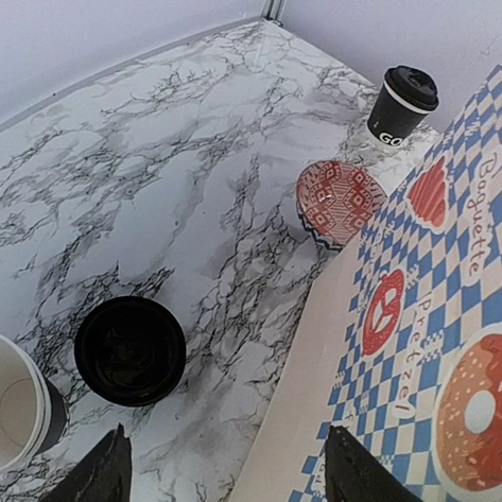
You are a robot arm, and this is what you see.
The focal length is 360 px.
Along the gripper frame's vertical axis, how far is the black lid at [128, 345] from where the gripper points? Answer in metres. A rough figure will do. down: 0.10 metres
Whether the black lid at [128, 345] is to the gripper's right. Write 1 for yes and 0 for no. 0
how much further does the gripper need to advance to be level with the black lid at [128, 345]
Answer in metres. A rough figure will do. 0.17 metres
